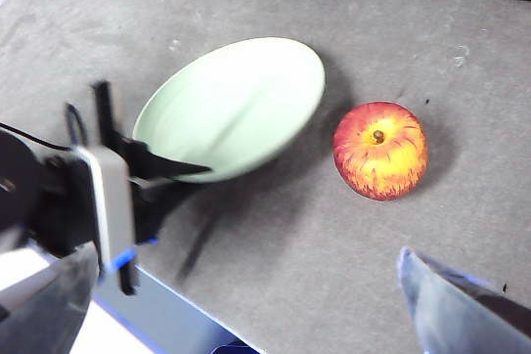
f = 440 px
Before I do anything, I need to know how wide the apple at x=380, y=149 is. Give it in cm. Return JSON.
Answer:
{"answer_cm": 6.7}
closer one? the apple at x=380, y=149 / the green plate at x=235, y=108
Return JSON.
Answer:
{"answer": "apple"}
